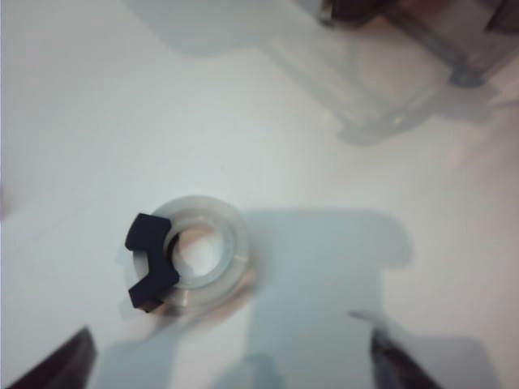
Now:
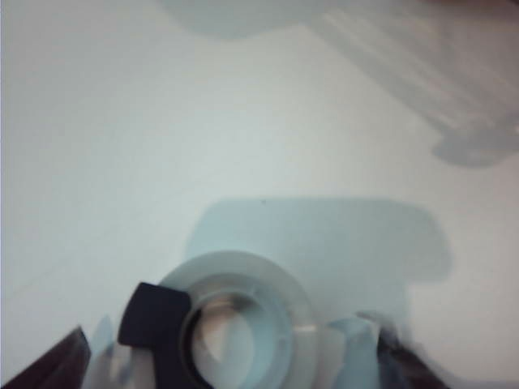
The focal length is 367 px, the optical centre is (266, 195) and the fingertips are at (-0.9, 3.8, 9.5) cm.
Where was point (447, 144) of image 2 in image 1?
[348, 131]
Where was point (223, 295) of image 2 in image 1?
[192, 222]
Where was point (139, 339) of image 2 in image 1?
[138, 244]
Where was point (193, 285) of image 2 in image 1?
[173, 215]
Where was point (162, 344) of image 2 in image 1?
[153, 248]
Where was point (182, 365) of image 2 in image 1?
[166, 260]
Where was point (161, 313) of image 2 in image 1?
[152, 230]
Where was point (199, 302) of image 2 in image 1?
[177, 227]
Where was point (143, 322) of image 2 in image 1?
[141, 236]
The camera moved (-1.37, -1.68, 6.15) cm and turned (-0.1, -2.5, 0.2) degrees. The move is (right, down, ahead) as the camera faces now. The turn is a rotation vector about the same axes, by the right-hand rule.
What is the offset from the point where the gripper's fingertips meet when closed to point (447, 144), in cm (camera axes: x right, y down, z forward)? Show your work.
Same point in image 1: (348, 131)
Lens distortion: small
With the camera's turn undone = (348, 131) rotated by (0.1, 2.5, -0.2) degrees = (365, 129)
Shift in x = 365 - 447 = -82 px
Pixels from centre = 365 - 266 = 99 px
Depth = (focal length · move right - pixels from centre · move ahead) / shift = (367 · (-1.37) - 99 · 6.15) / (-82) = (-502.79 - 608.85) / (-82) = -1111.64 / (-82) = 13.6 cm
Right of the camera = (x - centre x) · depth / focal length = (447 - 266) · 13.6 / 367 = 6.7 cm
Down from the camera = (y - centre y) · depth / focal length = (144 - 195) · 13.6 / 367 = -1.9 cm
Offset = (right, down, depth) - fingertips = (6.7, -1.9, 13.6) - (-0.9, 3.8, 9.5) = (7.6, -5.7, 4.1) cm
Between the fingers? no
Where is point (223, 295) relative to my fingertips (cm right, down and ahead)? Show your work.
Same point in image 1: (192, 222)
Lens distortion: small
With the camera's turn undone = (192, 222) rotated by (0.1, 2.5, -0.2) degrees = (209, 221)
Shift in y = 221 - 295 = -74 px
Pixels from centre = 221 - 195 = 26 px
Depth = (focal length · move down - pixels from centre · move ahead) / shift = (367 · (-1.68) - 26 · 6.15) / (-74) = (-616.56 - 159.9) / (-74) = -776.46 / (-74) = 10.5 cm
Right of the camera = (x - centre x) · depth / focal length = (223 - 266) · 10.5 / 367 = -1.2 cm
Down from the camera = (y - centre y) · depth / focal length = (295 - 195) · 10.5 / 367 = 2.9 cm
Offset = (right, down, depth) - fingertips = (-1.2, 2.9, 10.5) - (-0.9, 3.8, 9.5) = (-0.3, -0.9, 1.0) cm
Between the fingers? maybe
